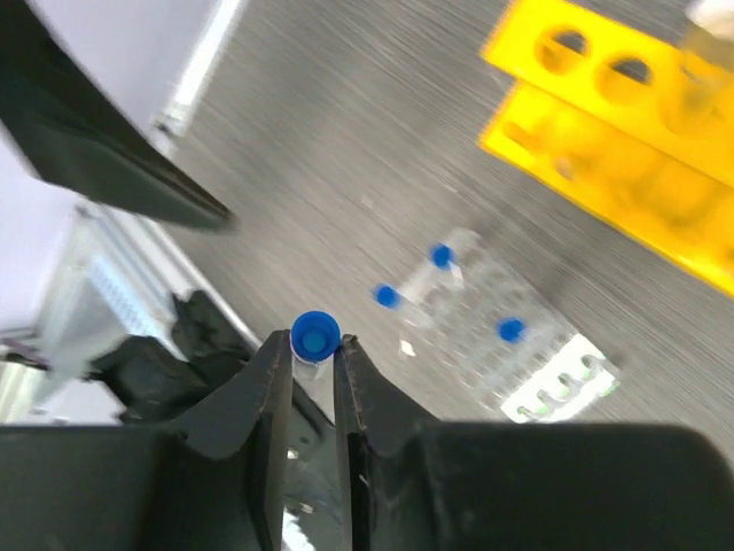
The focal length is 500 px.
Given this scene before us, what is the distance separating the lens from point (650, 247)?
315mm

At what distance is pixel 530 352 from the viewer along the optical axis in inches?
13.64

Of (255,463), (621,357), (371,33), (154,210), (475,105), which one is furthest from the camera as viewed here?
(371,33)

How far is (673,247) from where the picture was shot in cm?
30.0

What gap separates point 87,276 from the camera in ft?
1.927

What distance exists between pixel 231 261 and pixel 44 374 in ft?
1.277

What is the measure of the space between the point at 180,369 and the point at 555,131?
0.312 m

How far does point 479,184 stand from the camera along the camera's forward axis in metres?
0.363

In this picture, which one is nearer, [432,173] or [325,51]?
[432,173]

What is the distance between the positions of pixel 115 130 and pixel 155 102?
1.548ft

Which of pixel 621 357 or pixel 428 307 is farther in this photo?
pixel 428 307

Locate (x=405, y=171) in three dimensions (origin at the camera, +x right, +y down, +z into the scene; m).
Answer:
(0.029, -0.080, 0.388)

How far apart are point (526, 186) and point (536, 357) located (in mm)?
116

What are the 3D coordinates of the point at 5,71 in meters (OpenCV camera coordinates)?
(-0.092, -0.052, 0.118)

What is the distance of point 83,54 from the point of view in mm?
461

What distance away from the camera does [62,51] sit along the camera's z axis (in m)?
0.131

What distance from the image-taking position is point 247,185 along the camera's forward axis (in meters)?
0.462

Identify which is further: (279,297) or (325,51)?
(279,297)

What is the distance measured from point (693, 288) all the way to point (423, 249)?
17.0 cm

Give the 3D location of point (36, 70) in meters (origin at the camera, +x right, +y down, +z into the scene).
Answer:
(-0.087, -0.054, 0.122)

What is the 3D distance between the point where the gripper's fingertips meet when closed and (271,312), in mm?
318

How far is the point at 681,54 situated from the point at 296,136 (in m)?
0.286

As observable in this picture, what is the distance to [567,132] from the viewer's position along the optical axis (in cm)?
32.0

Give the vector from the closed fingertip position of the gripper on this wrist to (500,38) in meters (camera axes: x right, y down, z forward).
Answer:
(0.085, -0.142, 0.114)

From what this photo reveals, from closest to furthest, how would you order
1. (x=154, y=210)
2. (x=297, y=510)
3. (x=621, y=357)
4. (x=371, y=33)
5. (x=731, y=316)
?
(x=154, y=210) < (x=731, y=316) < (x=621, y=357) < (x=371, y=33) < (x=297, y=510)

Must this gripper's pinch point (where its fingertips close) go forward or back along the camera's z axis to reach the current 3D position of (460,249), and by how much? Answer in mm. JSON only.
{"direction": "forward", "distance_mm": 220}

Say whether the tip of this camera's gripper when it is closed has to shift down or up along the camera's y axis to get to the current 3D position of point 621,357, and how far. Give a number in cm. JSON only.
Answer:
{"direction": "down", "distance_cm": 3.2}
